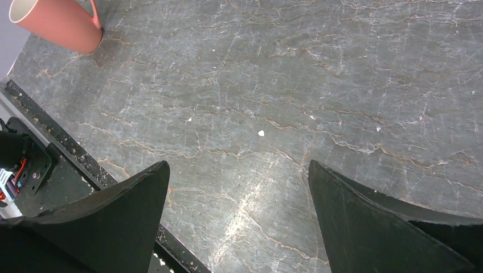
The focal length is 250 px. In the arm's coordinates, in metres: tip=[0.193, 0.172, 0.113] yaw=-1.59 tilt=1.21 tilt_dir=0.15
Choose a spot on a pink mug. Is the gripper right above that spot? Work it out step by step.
Pink mug: pixel (57, 20)
Going straight down, the gripper lands at: (283, 182)
Gap right in the picture ≈ -0.313 m
Gap up in the picture ≈ 0.247 m
Picture right, in the arm's axes = (cos(yaw), sin(yaw)) = (cos(-1.59), sin(-1.59)) = (-0.019, -1.000)
Picture up, in the arm's axes = (-sin(yaw), cos(yaw)) = (1.000, -0.019)
Move = gap right · picture right + gap up · picture up = -0.313 · (-0.019, -1.000) + 0.247 · (1.000, -0.019) = (0.253, 0.308) m
Target = tip + move = (0.193, 0.172) + (0.253, 0.308) = (0.446, 0.480) m
Distance to move = √(0.253² + 0.308²) = 0.399 m
Lined up (within 0.02 m)? 0.399 ≥ 0.02, so no
